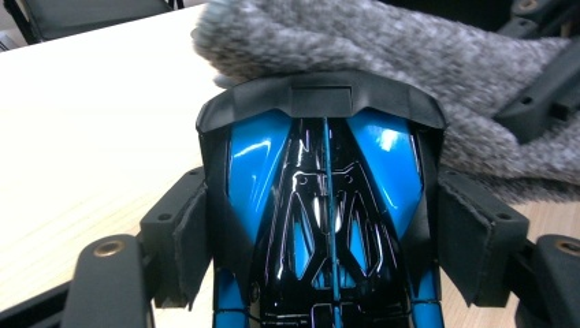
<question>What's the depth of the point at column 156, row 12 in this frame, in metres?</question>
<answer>about 0.901 metres</answer>
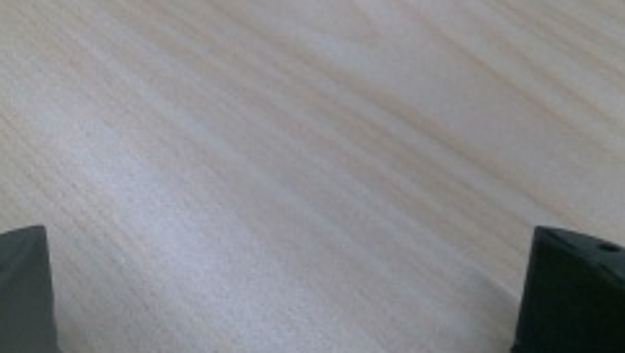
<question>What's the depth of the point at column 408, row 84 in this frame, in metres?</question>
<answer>about 0.137 metres</answer>
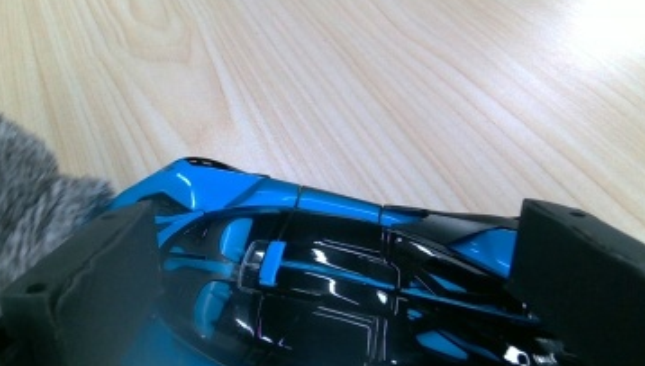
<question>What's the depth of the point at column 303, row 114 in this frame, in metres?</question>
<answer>about 0.170 metres</answer>
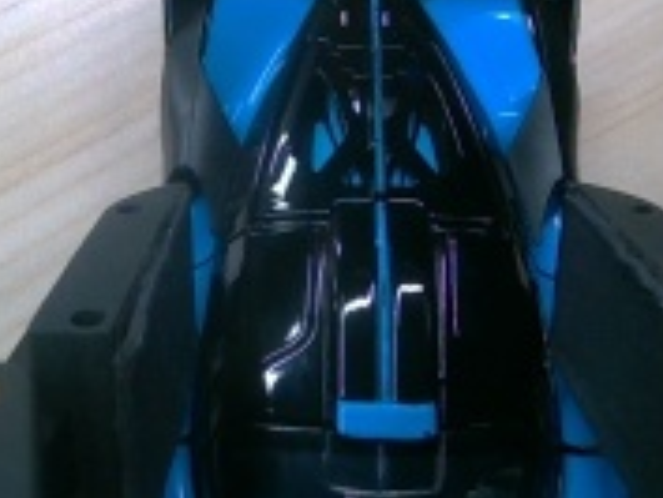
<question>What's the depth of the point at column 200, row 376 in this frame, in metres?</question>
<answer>about 0.091 metres</answer>
